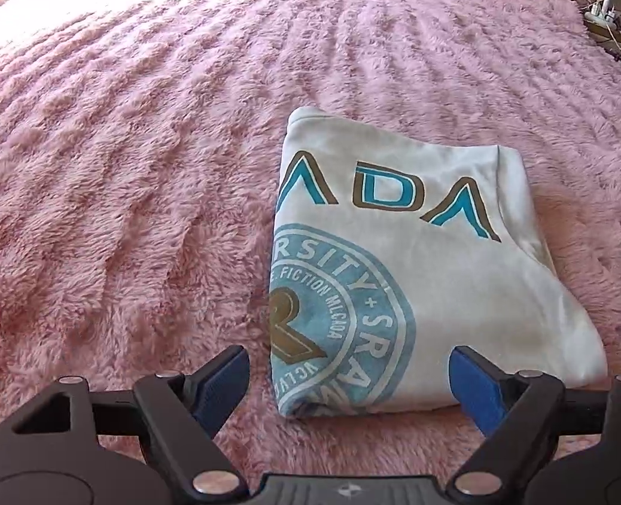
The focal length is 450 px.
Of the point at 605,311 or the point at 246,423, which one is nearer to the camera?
the point at 246,423

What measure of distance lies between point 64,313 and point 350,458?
0.229 meters

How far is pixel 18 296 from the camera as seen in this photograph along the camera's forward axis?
12.14 inches

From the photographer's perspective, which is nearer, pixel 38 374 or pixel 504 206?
pixel 38 374

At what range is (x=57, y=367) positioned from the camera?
27.1 cm

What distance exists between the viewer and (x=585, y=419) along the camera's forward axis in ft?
0.258

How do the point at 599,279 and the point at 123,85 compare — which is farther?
the point at 123,85

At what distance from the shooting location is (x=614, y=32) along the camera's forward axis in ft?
3.977

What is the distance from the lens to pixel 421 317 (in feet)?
0.941

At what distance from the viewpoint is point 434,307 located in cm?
29.4

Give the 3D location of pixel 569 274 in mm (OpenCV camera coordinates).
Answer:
(234, 21, 361)

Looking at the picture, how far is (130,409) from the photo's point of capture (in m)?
0.087

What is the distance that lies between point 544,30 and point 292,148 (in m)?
1.045

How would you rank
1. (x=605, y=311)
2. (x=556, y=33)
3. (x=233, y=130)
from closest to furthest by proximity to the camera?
(x=605, y=311)
(x=233, y=130)
(x=556, y=33)

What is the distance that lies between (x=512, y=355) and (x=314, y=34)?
70.2 centimetres

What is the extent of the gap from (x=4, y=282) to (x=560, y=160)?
24.66 inches

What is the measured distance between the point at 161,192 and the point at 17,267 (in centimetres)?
15.6

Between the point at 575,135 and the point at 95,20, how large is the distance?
3.177 feet

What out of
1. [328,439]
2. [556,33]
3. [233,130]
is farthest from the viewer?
[556,33]

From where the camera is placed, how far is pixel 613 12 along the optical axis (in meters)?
1.231

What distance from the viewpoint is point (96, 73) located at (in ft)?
1.929

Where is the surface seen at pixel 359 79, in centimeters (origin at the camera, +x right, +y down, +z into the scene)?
(6.8, -25.3, 62.4)

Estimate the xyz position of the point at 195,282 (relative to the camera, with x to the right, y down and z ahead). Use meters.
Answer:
(-0.088, 0.023, 0.336)
